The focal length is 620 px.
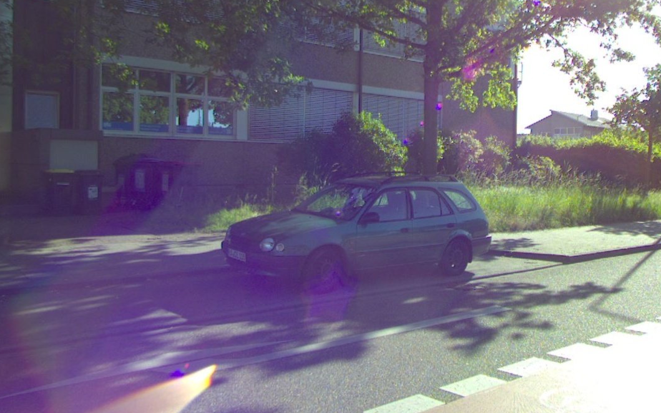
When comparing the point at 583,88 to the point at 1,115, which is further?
the point at 583,88

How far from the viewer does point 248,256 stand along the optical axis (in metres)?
7.79

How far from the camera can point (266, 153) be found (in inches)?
893

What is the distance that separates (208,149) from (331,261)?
1431 centimetres

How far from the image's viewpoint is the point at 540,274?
9426 millimetres

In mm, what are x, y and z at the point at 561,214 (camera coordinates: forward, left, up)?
(16463, -6255, -225)

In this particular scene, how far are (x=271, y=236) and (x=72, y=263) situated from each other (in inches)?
115

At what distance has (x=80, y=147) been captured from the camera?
51.2ft

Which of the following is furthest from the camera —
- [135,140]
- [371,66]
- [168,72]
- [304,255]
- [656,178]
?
[656,178]

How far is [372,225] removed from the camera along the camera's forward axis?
26.9ft

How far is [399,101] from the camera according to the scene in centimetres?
2658

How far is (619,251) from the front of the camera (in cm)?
1179

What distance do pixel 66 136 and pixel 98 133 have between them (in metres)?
0.74

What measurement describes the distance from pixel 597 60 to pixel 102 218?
1426 centimetres

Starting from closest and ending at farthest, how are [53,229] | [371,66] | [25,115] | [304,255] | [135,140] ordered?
[304,255] < [53,229] < [25,115] < [135,140] < [371,66]

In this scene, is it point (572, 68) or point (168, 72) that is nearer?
point (572, 68)

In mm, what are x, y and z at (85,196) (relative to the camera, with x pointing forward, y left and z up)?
(15134, 5806, 241)

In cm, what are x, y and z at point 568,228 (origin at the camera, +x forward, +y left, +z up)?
(1487, -581, -52)

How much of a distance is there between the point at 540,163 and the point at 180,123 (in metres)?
15.4

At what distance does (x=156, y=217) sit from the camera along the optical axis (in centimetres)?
1355

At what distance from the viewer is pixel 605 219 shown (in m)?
17.1

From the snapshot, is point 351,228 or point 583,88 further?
point 583,88

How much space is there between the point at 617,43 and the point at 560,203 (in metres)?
4.40
